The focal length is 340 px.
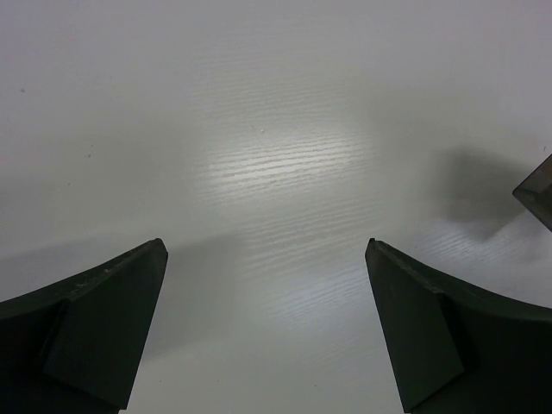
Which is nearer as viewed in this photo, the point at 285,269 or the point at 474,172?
the point at 285,269

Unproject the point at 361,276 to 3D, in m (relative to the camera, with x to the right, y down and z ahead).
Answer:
(0.071, 0.059, 0.290)

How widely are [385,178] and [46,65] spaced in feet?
0.844

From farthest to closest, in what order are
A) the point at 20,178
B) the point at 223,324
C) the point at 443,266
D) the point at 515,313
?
the point at 443,266, the point at 223,324, the point at 20,178, the point at 515,313

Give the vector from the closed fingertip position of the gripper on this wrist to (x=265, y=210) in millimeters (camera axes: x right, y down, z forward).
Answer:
(-4, -16, 106)

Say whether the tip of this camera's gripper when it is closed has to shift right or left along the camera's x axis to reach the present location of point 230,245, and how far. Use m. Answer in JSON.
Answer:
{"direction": "left", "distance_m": 0.029}

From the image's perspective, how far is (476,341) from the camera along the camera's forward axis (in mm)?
68

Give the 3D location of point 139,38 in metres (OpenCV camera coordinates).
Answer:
(-0.091, -0.110, 0.218)

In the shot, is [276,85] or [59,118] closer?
[59,118]

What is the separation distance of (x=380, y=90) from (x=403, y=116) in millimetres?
32

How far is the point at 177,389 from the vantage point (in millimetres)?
237

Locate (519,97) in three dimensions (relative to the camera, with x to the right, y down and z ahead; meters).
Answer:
(0.254, -0.117, 0.354)

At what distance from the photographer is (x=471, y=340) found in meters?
0.071

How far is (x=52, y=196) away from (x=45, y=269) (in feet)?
0.148

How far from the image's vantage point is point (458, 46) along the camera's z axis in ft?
1.048

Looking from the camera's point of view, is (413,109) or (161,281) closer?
(161,281)

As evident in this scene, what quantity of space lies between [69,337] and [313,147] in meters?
0.216

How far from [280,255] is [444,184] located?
17.7 cm

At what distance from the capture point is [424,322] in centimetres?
9.3

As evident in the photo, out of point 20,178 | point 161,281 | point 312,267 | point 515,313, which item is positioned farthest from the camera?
point 312,267

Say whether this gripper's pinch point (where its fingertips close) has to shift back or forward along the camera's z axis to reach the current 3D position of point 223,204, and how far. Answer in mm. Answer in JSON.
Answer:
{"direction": "forward", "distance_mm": 94}

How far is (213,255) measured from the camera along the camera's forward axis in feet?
0.793

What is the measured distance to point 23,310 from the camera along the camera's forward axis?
0.247ft

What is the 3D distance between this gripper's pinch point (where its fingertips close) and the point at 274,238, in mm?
110

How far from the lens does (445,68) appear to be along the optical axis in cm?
31.5

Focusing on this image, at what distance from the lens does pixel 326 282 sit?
0.277 metres

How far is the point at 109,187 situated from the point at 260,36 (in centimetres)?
15.1
